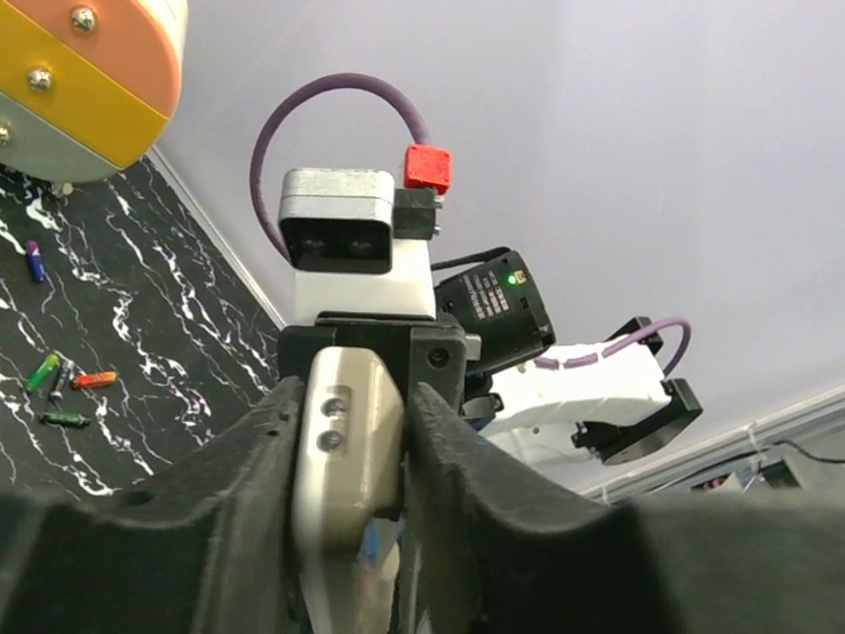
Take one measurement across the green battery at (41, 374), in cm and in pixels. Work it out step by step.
True span: about 4.0 cm
Edge pixels: (28, 389), (57, 357)
Span in pixels = sqrt((57 - 28)^2 + (389 - 357)^2) = 43 px
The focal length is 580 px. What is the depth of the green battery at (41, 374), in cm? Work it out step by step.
Depth = focal length * true span / span in pixels = 580 * 4.0 / 43 = 54.0 cm
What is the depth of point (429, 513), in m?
0.114
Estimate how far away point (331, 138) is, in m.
0.810
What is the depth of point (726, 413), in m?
0.757
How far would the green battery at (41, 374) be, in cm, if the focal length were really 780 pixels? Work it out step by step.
Depth = focal length * true span / span in pixels = 780 * 4.0 / 43 = 72.6 cm
